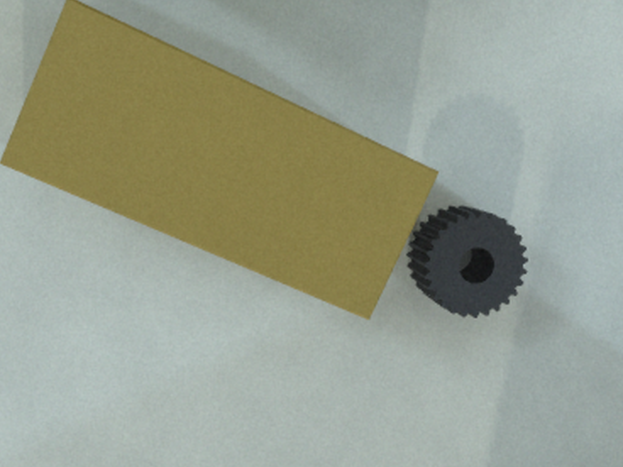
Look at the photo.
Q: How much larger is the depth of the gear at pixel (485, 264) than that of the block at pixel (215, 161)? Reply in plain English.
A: It's 0.034 m deeper.
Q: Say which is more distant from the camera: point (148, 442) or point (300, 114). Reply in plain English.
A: My answer is point (148, 442).
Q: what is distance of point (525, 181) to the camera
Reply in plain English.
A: Point (525, 181) sits about 0.211 m away.
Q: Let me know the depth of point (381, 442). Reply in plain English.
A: It's 0.215 m away.
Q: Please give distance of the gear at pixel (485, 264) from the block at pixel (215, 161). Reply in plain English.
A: I get 0.077 m.
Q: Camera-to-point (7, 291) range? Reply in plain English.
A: 0.192 m, roughly.
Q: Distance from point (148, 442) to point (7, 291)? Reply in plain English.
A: Just about 0.054 m.
